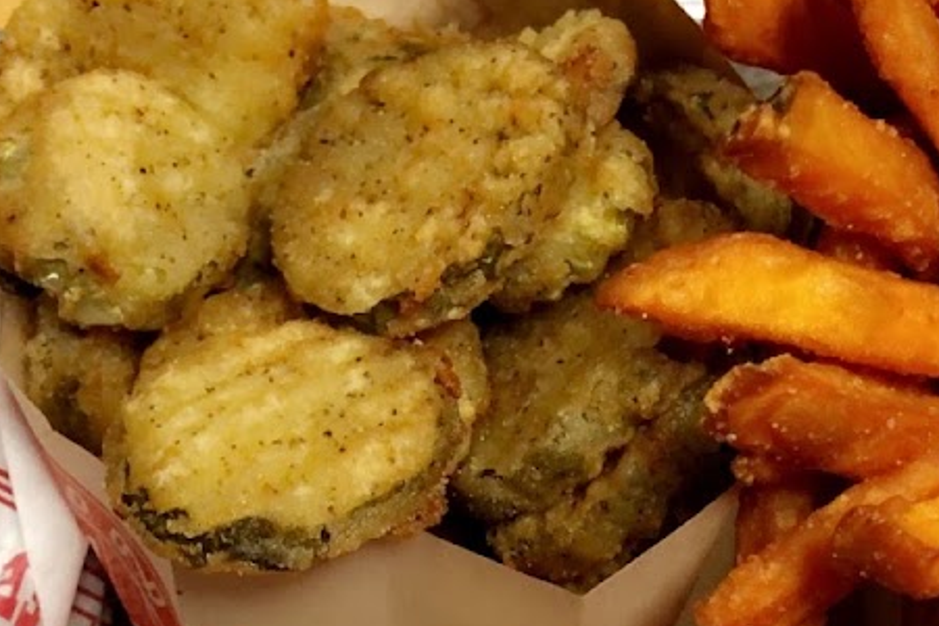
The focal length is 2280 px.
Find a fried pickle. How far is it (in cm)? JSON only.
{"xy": [280, 437], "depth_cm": 28.0}
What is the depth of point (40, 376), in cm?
30.4
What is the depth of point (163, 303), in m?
0.293
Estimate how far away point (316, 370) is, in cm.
28.8
